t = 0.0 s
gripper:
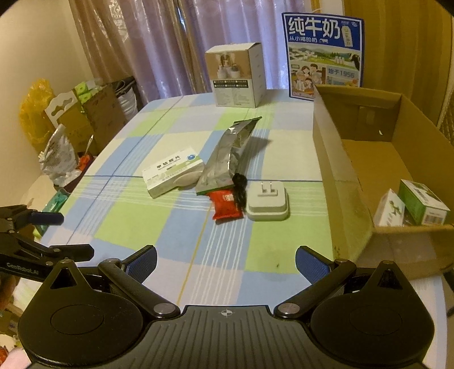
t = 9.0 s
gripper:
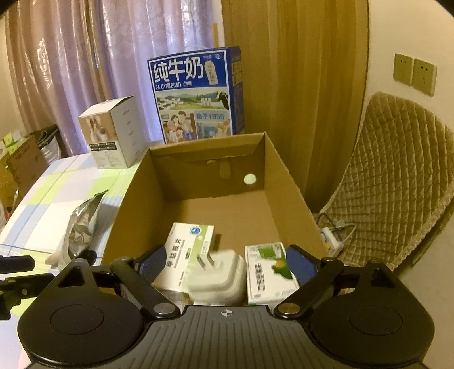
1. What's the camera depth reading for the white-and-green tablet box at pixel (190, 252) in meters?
0.30 m, roughly.
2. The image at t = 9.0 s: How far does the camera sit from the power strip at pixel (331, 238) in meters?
The camera is 0.65 m from the power strip at pixel (331, 238).
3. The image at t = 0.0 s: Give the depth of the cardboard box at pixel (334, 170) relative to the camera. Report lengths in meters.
0.25 m.
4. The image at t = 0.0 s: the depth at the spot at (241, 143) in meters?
It's 0.38 m away.
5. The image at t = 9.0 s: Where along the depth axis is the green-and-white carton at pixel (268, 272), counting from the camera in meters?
Maybe 0.24 m.
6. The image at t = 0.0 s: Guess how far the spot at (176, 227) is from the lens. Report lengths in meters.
Roughly 0.34 m.
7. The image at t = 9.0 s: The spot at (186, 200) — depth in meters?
0.43 m from the camera.
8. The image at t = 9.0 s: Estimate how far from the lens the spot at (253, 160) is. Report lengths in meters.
Approximately 0.38 m.
